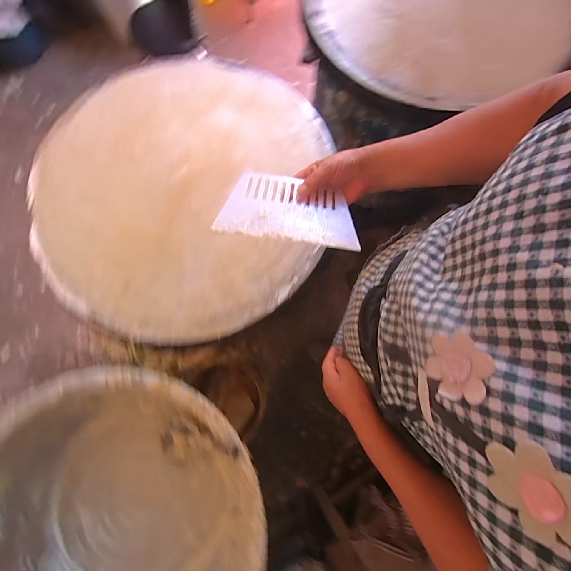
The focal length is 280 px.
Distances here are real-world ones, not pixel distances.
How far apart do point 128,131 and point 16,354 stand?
3.821ft

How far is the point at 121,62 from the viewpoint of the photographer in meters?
1.658

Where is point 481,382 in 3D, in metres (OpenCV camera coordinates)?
(0.109, 0.054, 0.158)

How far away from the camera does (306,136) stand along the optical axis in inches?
23.96

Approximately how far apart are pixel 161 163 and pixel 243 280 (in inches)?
11.62

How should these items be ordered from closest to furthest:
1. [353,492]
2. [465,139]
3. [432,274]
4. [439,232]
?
[432,274]
[439,232]
[465,139]
[353,492]

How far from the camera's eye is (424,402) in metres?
0.213

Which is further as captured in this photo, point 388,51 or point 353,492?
point 353,492

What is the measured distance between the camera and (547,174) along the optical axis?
6.45 inches

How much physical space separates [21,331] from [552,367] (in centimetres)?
153.0

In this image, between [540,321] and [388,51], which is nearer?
[540,321]

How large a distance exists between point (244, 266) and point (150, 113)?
1.261 feet

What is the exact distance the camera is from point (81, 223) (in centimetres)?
54.1

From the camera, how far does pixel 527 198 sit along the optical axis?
0.555ft

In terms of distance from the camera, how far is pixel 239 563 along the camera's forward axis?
0.739m

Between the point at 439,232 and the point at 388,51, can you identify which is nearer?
the point at 439,232

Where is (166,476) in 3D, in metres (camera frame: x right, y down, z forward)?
(-0.355, 0.572, 0.850)

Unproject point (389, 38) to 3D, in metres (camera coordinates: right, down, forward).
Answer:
(0.238, -0.562, 0.647)

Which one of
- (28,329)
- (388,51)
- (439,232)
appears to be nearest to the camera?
(439,232)

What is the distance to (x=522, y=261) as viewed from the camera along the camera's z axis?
161 mm

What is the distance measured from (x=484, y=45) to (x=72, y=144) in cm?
89.1

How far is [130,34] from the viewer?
1488 mm

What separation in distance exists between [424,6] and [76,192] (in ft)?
2.800
